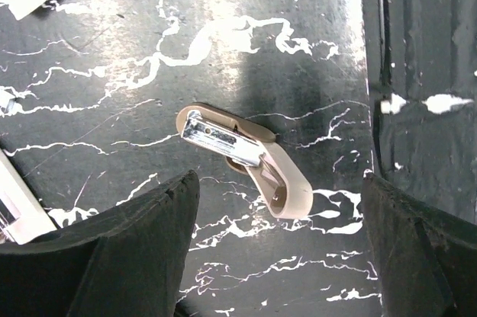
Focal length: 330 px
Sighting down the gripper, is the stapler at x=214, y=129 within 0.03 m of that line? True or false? False.
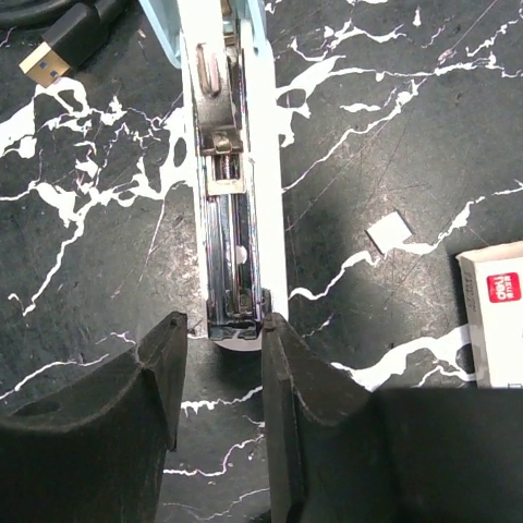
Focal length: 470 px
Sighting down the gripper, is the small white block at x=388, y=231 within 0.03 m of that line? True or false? False.
